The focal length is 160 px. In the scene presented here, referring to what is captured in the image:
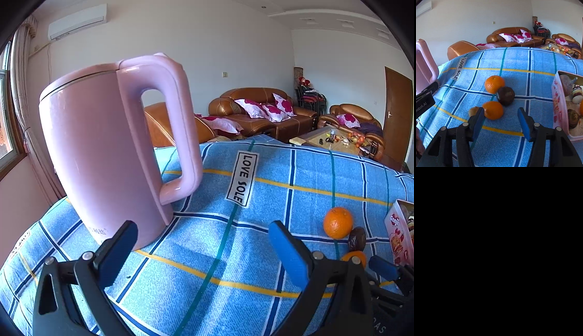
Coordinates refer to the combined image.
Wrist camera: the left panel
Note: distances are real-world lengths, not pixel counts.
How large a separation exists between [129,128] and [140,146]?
2.3cm

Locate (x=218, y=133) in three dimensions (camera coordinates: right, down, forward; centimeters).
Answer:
(13.3, -35.7, 128.0)

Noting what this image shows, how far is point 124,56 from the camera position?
4.443ft

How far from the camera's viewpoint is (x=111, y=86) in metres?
0.11

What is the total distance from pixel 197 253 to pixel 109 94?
0.19 metres

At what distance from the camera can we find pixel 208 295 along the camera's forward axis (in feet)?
0.41

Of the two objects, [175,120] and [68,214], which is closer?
[175,120]

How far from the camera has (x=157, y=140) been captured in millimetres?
990

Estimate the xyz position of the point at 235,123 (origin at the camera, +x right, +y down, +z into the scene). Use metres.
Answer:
(0.320, -0.505, 1.426)

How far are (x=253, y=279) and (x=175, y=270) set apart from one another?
82 mm

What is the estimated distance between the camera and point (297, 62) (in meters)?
2.83

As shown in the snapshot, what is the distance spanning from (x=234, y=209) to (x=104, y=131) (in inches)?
7.10

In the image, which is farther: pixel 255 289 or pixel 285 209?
pixel 285 209

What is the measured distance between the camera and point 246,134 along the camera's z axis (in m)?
1.66

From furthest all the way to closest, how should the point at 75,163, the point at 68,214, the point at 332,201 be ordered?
1. the point at 68,214
2. the point at 332,201
3. the point at 75,163

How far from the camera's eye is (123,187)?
0.15 m

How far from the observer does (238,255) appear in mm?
156

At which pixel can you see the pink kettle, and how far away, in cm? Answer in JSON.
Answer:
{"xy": [108, 155], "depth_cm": 12.8}
